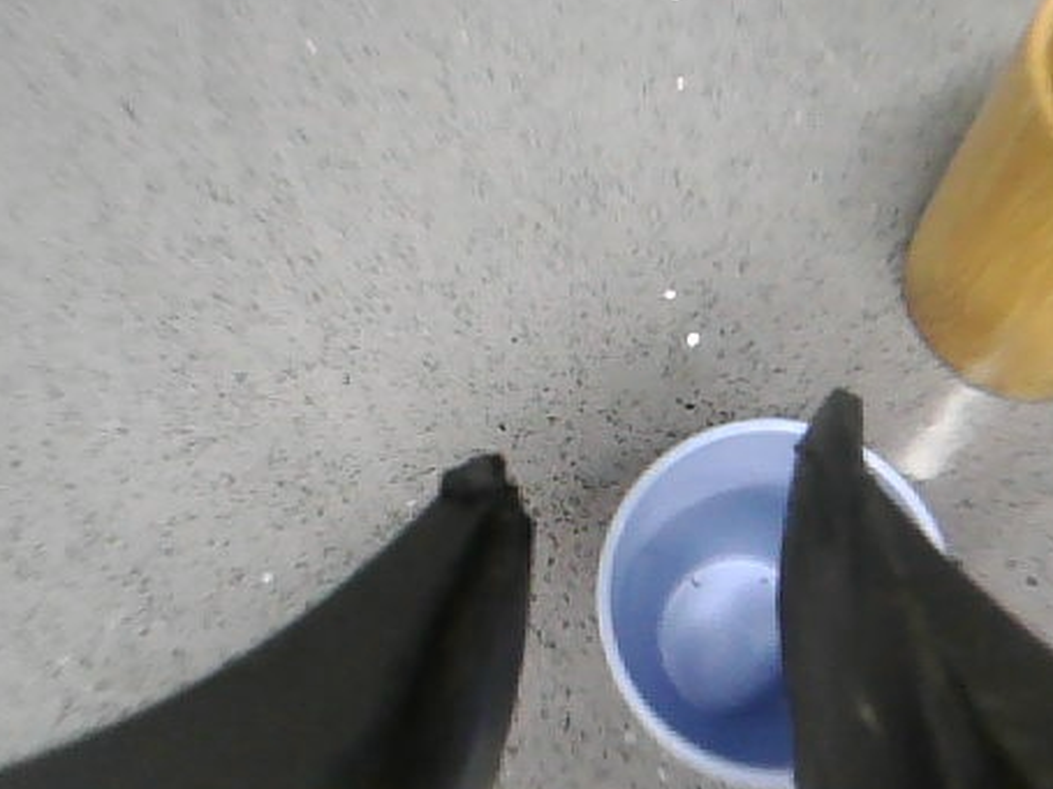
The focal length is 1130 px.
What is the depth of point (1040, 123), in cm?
26.4
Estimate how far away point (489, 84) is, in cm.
41.6
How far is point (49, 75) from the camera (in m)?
0.411
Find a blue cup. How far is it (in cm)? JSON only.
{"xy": [688, 565], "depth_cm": 34.4}
